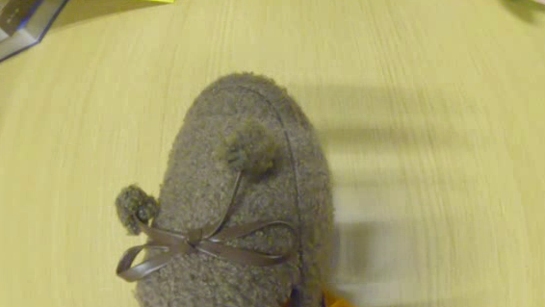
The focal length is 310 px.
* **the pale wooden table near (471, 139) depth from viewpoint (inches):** 7.5
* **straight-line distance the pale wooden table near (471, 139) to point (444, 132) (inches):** 0.9
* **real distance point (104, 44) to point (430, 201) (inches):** 12.9
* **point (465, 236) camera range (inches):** 6.5
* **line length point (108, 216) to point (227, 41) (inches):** 7.0
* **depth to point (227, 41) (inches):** 9.5
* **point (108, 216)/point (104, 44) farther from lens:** point (104, 44)
